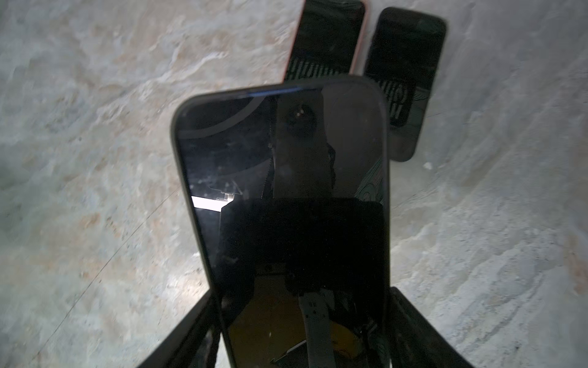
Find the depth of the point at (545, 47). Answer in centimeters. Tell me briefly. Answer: About 22.3 centimetres.
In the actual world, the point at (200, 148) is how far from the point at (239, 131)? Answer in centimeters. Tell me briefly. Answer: Estimated: 1.6 centimetres.
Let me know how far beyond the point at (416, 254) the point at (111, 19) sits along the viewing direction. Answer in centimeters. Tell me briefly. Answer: That's about 4.4 centimetres.
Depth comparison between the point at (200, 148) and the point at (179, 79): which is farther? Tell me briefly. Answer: The point at (179, 79) is the farther one.
